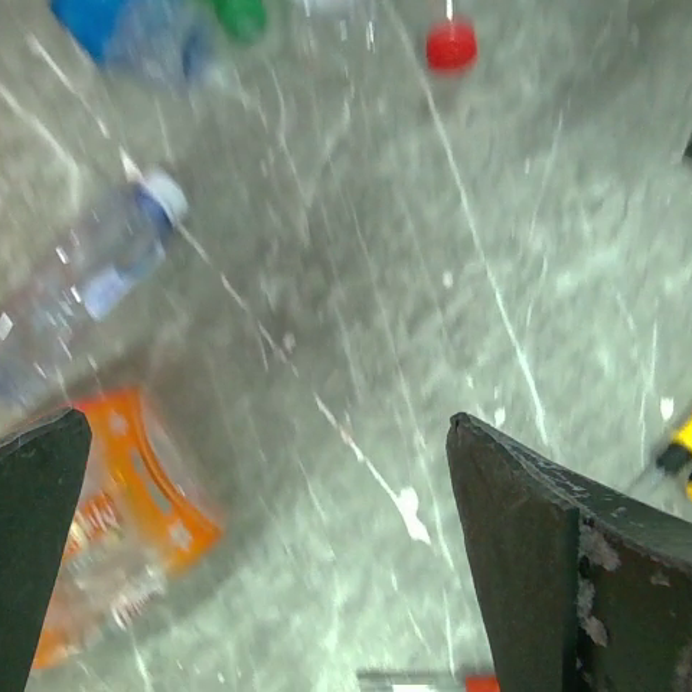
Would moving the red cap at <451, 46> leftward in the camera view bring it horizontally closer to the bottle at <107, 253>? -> yes
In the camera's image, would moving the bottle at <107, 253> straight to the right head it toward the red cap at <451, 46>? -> yes
